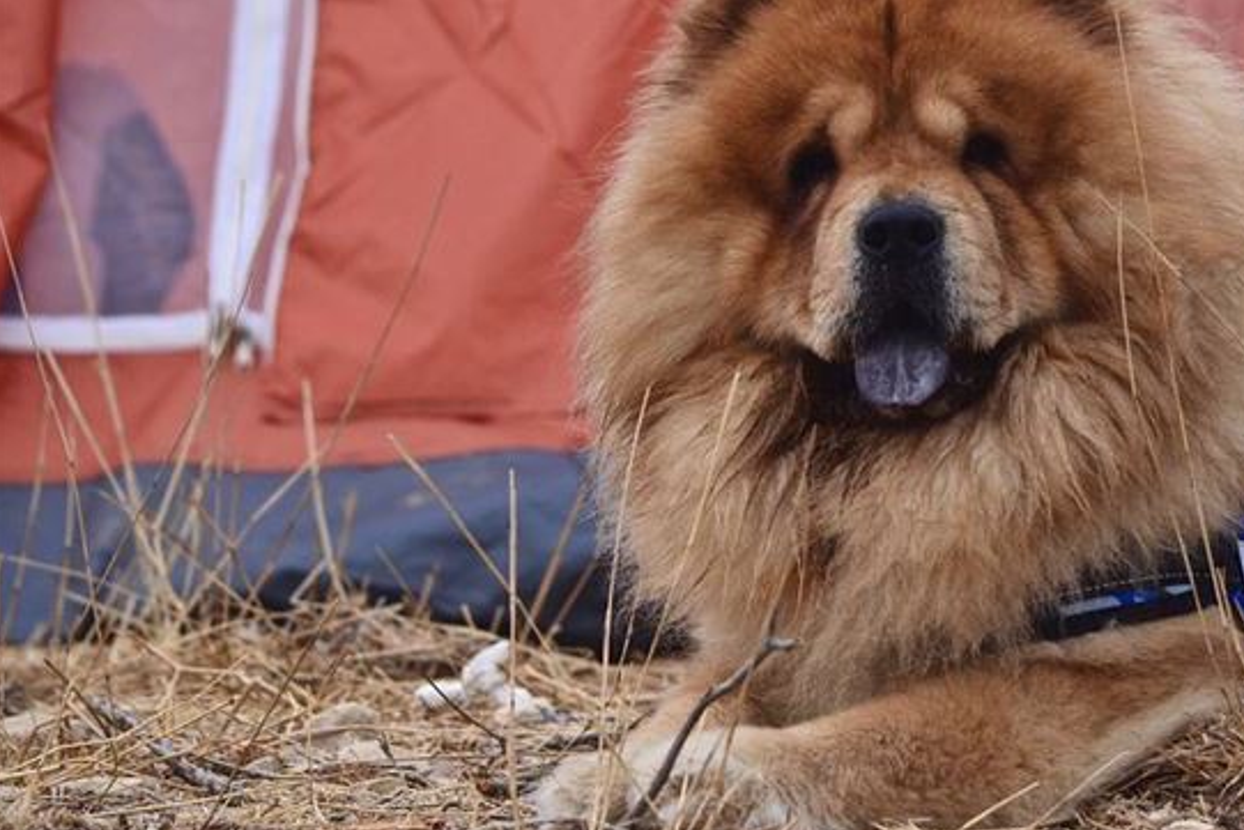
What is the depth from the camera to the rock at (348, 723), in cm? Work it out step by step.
Edge pixels: (305, 730), (381, 720)
Actual span parallel to the image plane ≈ 10.8 cm
Span in pixels = √((381 − 305)² + (730 − 720)²) = 77 px
Focal length ≈ 2250 px
Distance = focal length × actual span / span in pixels = 2250 × 10.8 / 77 = 315.6 cm
